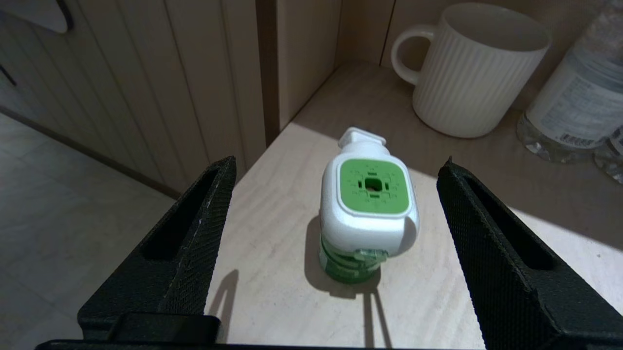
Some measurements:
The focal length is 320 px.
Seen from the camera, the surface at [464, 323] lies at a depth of one hundred ninety-nine millimetres.
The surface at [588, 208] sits two hundred sixty-eight millimetres from the camera.
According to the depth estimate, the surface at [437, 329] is one hundred ninety-six millimetres from the camera.
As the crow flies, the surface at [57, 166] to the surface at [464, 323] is one thousand five hundred five millimetres.
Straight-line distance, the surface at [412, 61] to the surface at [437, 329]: two hundred sixty-one millimetres.
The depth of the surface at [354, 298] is two hundred seven millimetres.
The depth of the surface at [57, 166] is one thousand two hundred twenty-two millimetres.
